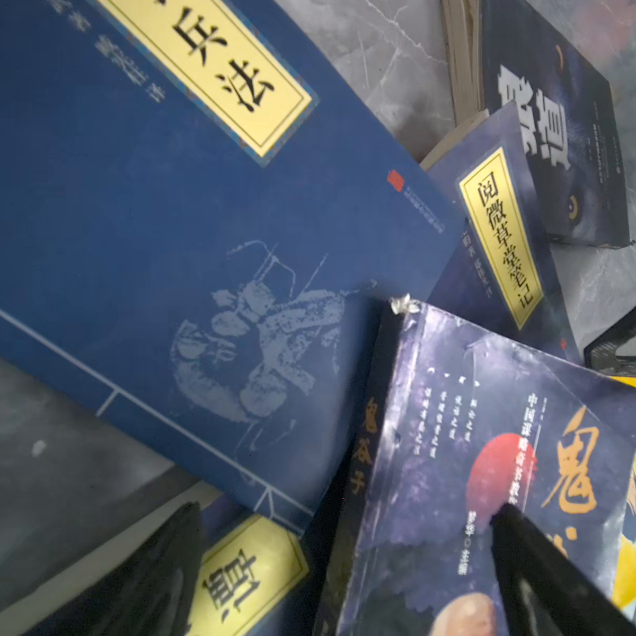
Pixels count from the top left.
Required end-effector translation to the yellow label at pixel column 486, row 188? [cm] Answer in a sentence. For the tool tip to get to the yellow label at pixel column 486, row 188, move it 6.7 centimetres right, 6.2 centimetres up and 12.6 centimetres forward.
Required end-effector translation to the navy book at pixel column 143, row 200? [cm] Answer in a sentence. For the tool tip to get to the navy book at pixel column 143, row 200, move it 5.9 centimetres left, 7.1 centimetres up and 4.1 centimetres forward.
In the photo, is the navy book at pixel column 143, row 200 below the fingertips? No.
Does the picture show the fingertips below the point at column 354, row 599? No.
